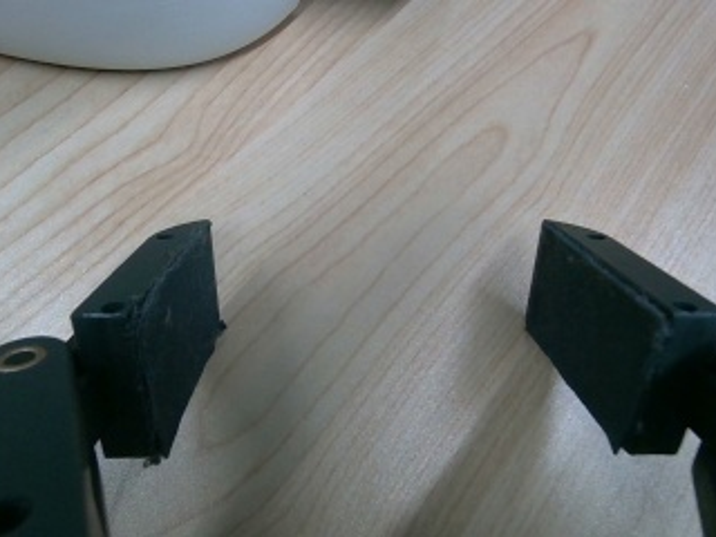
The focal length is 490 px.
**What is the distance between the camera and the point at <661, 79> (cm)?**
14.0

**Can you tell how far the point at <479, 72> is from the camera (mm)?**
139

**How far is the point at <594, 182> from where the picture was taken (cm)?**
12.4

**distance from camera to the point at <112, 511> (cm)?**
8.7

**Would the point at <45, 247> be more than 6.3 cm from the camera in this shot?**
yes

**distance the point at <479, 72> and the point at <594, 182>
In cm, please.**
4.5

